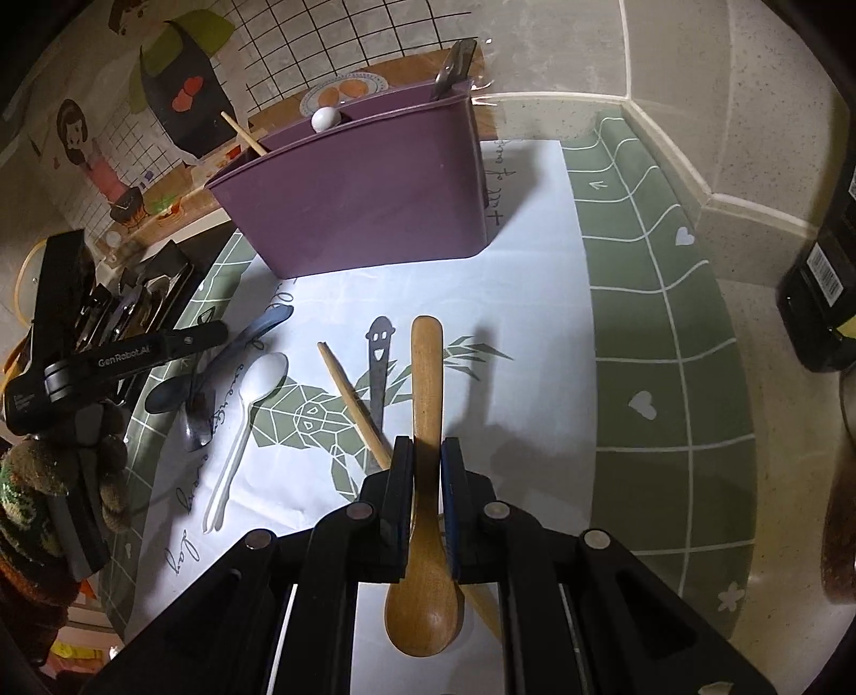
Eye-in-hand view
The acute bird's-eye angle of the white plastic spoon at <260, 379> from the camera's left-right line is 76°.
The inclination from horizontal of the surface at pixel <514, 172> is 0°.
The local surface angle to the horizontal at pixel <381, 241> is 89°.
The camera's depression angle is 55°.
